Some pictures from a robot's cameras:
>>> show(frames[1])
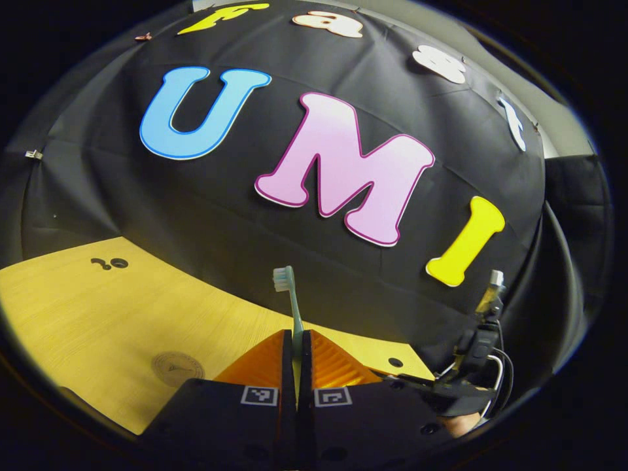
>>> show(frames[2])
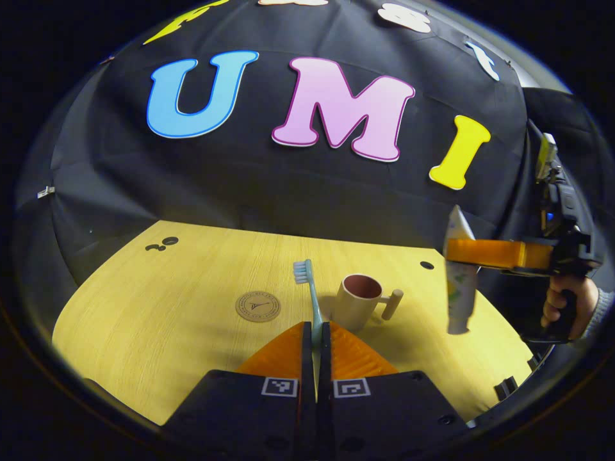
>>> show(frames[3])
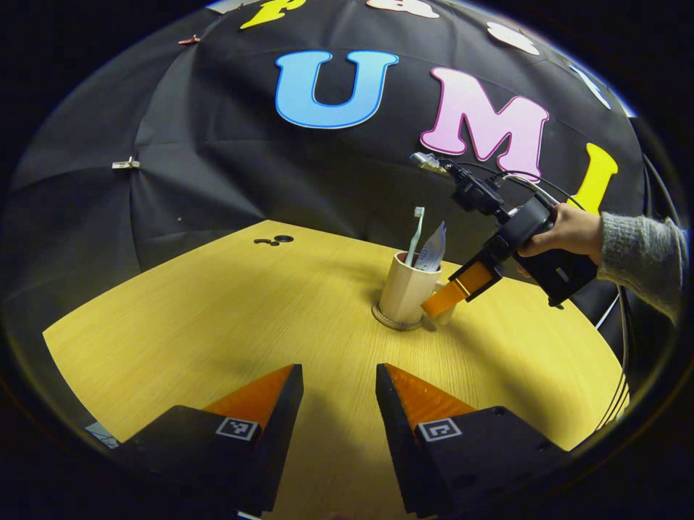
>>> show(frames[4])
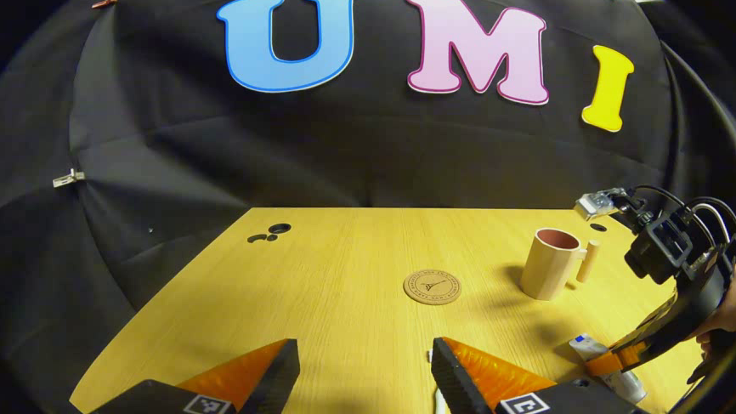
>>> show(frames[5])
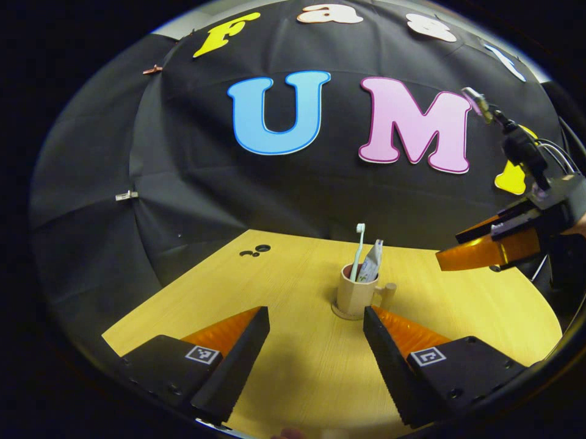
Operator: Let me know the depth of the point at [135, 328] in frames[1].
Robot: 25.1cm
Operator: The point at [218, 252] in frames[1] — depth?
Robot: 49.8cm
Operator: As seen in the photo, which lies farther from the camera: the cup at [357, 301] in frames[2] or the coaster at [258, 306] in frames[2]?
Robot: the coaster
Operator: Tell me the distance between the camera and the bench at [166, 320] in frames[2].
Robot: 29.3cm
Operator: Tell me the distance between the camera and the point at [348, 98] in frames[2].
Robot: 42.7cm
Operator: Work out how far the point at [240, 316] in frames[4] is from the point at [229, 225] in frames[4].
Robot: 44.0cm
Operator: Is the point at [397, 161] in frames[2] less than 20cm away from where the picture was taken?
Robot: no
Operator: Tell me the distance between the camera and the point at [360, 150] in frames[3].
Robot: 53.2cm
